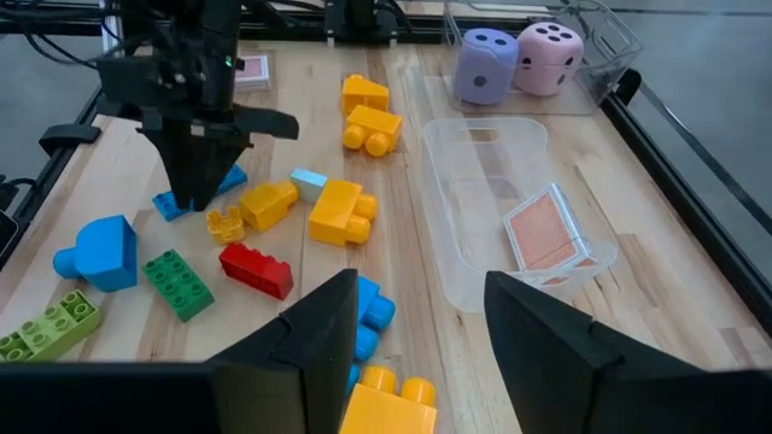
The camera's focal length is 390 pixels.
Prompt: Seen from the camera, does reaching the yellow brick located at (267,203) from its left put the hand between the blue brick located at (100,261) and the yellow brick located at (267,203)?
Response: yes

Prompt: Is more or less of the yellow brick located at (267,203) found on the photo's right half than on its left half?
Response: less

